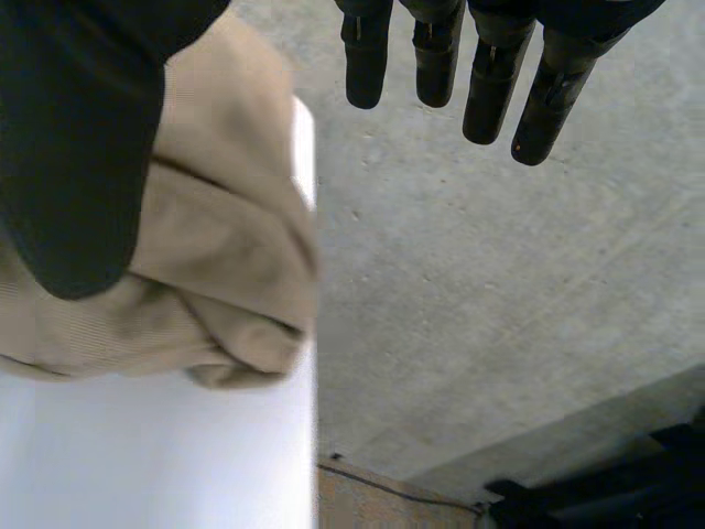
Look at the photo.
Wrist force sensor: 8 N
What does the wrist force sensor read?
The wrist force sensor reads 8 N.
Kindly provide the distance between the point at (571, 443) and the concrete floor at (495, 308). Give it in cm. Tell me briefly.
I get 53 cm.
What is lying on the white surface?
A brown cloth.
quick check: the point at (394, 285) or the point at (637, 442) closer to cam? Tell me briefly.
The point at (394, 285) is nearer the lens.
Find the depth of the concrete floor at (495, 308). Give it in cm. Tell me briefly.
I'd estimate 73 cm.
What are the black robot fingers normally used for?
Gripping and holding things.
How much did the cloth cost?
Can't tell from the photo.
